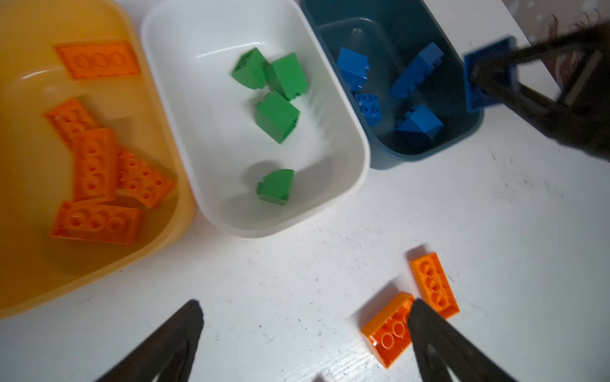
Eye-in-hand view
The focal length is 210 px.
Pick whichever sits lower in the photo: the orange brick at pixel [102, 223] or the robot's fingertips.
the robot's fingertips
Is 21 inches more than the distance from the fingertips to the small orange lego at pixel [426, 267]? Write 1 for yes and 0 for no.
1
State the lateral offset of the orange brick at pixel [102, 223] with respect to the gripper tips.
left: 7.3 inches
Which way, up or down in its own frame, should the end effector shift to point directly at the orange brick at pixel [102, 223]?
down
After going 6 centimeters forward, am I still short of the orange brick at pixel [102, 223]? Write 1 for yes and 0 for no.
1
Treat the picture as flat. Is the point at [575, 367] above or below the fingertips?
below
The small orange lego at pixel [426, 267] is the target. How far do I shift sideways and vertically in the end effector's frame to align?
right: 5.7 inches and down: 4.0 inches
